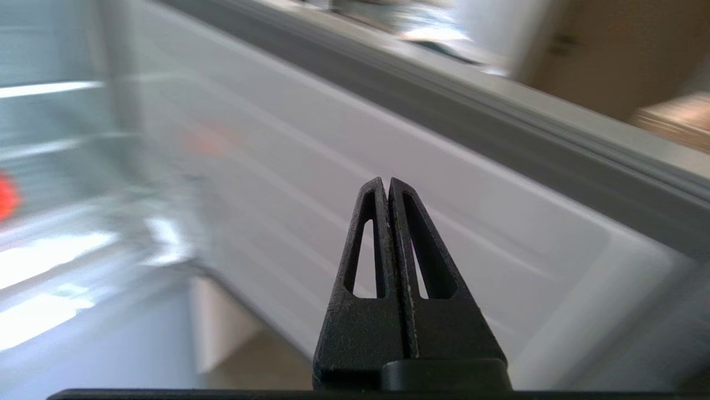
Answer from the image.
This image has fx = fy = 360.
What's the camera depth reading for the surface at (113, 374)?
45.8 cm
